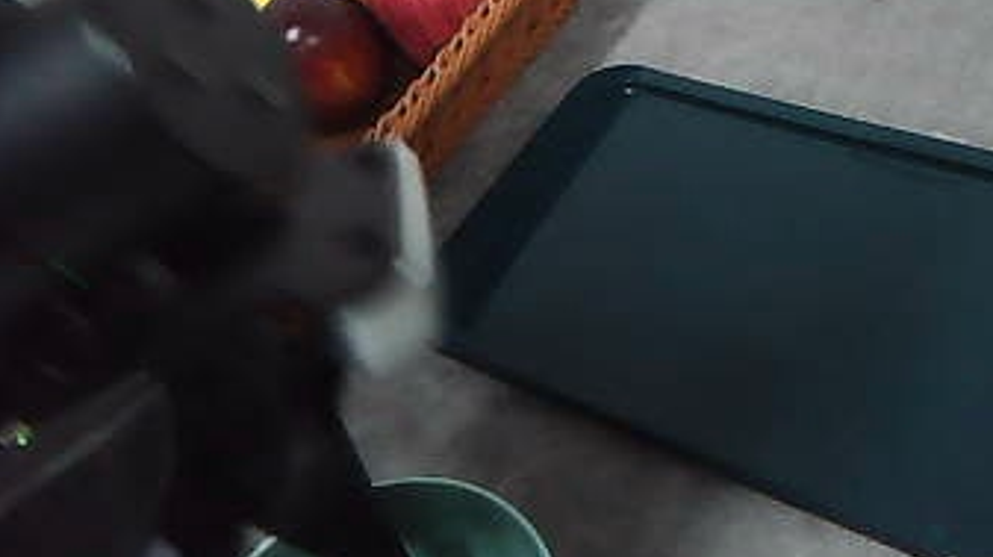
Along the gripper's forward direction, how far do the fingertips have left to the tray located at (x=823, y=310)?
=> 13 in
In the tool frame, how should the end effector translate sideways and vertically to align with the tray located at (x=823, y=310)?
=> right by 2 in, down by 7 in
